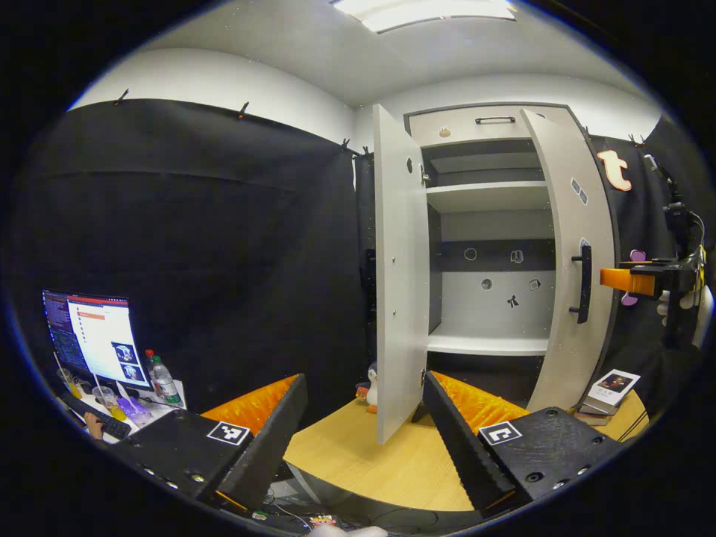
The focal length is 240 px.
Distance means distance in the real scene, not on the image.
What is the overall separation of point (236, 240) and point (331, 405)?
1032 mm

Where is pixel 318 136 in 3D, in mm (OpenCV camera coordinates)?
(-204, -738, 1020)

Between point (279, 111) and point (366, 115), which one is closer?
point (279, 111)

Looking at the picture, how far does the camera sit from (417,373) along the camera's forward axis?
19.78 inches

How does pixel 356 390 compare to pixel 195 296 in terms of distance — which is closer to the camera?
pixel 195 296

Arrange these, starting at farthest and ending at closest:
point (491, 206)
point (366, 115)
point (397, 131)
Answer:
point (366, 115) → point (491, 206) → point (397, 131)

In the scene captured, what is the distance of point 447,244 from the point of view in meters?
0.784

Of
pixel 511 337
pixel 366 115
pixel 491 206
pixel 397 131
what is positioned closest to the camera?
pixel 397 131

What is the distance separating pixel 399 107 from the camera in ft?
4.572

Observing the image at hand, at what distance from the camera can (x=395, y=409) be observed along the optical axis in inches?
16.06

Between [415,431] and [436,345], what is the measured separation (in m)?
0.336

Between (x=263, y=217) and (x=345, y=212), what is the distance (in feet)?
1.433

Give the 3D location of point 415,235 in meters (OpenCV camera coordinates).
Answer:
(0.114, -0.076, 0.474)

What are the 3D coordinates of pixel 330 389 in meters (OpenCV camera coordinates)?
(-0.150, 0.705, 1.095)

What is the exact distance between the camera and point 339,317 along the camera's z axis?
1150mm

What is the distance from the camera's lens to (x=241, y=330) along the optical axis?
0.813 meters

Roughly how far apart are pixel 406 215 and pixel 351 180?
0.876 m

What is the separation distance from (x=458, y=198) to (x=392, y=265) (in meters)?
0.365

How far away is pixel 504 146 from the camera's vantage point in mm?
470

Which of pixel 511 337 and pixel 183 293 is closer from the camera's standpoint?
pixel 511 337

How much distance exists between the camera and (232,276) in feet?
2.608

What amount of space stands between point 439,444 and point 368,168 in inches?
54.82

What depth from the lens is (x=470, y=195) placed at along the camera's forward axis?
1.798 ft
